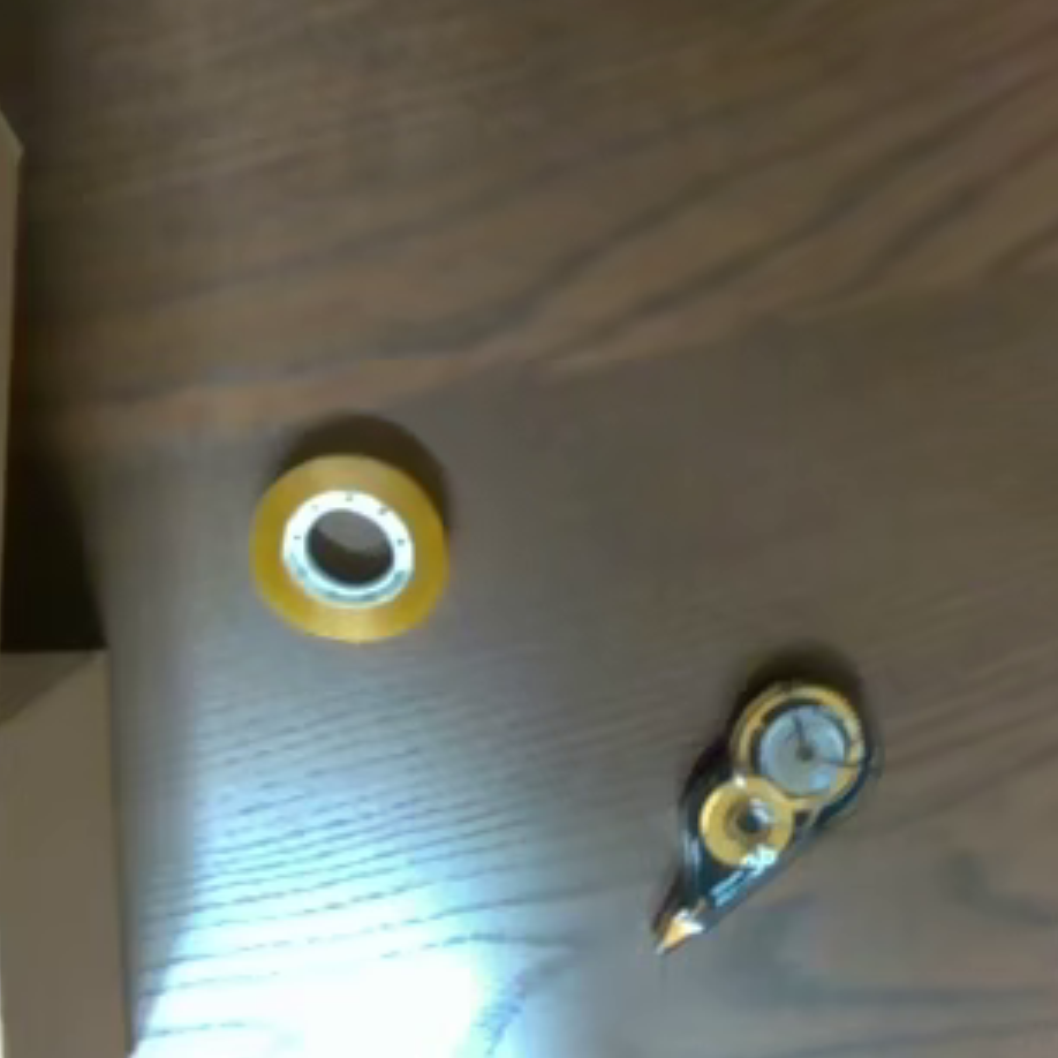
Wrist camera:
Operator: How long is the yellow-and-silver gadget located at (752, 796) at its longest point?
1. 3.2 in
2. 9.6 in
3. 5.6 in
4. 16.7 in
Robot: 1
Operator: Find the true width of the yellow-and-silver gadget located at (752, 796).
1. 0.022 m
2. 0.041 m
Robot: 2
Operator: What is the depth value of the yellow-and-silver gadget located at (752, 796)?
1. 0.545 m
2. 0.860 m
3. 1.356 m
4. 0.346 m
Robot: 4
